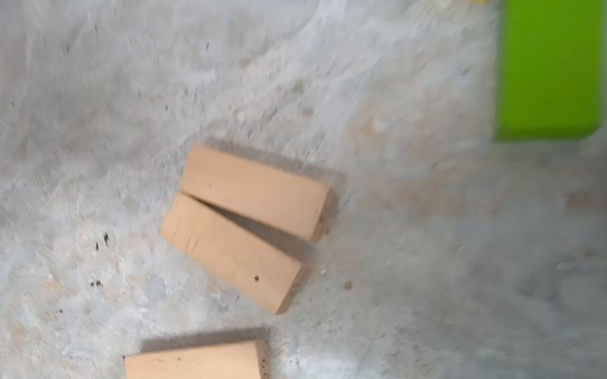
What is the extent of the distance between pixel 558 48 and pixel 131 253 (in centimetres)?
20.9

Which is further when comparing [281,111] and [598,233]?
[281,111]

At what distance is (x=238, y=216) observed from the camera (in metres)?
0.21

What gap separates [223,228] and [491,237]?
11.2 cm

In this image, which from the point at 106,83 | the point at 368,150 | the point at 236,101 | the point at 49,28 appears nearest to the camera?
the point at 368,150

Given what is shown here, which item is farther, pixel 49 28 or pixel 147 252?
pixel 49 28

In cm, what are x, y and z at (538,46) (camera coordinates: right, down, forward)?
(8.1, -4.7, 18.2)

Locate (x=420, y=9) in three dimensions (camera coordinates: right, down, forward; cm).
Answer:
(4.8, -7.4, 21.2)

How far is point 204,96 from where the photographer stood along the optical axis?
0.23m

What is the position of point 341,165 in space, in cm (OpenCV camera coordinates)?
(1.5, -0.9, 20.4)

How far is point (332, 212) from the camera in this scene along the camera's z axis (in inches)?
7.90

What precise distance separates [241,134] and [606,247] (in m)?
0.15

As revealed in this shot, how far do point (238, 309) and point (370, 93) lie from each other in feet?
0.38

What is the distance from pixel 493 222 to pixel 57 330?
23.9 centimetres

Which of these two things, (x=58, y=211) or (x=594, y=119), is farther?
(x=58, y=211)

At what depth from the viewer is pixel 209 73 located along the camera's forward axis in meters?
0.23

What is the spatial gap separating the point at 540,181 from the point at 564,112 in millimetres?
25

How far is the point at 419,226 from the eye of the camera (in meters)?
0.19

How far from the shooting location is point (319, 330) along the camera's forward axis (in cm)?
19.0

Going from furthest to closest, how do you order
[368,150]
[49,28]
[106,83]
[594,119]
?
1. [49,28]
2. [106,83]
3. [368,150]
4. [594,119]

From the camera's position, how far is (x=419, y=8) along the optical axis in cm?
21.2

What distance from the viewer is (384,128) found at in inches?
8.02

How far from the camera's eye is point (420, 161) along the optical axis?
197 mm
